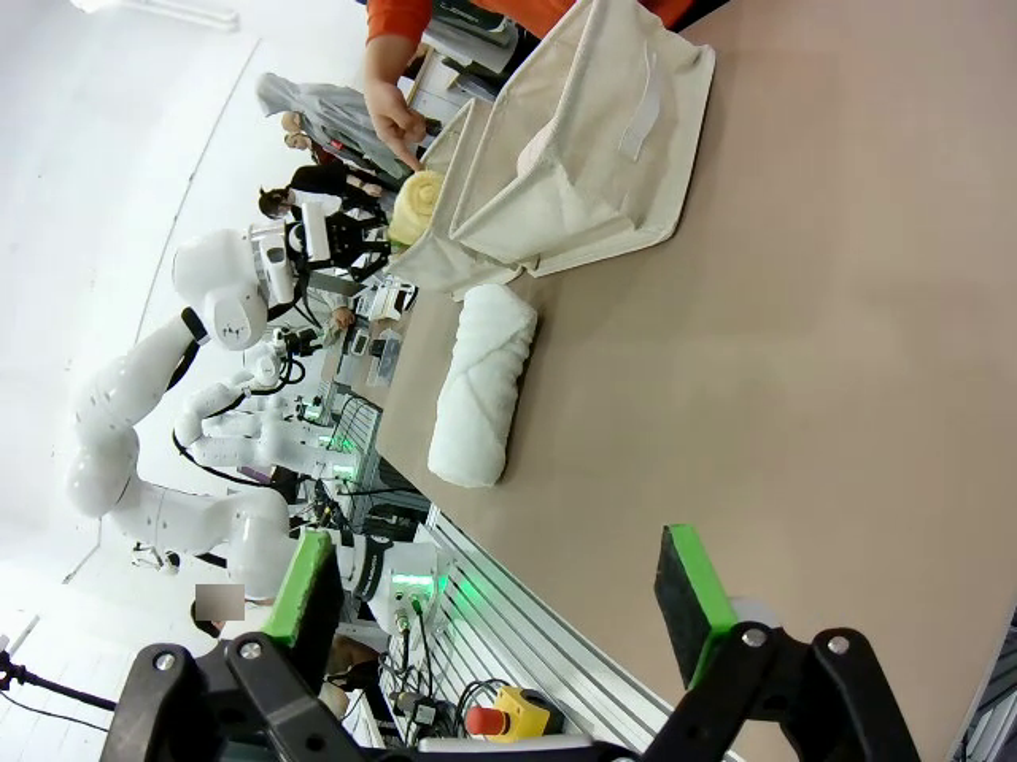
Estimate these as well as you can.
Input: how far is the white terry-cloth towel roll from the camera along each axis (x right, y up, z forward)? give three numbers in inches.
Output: -1.1, 0.1, 23.3
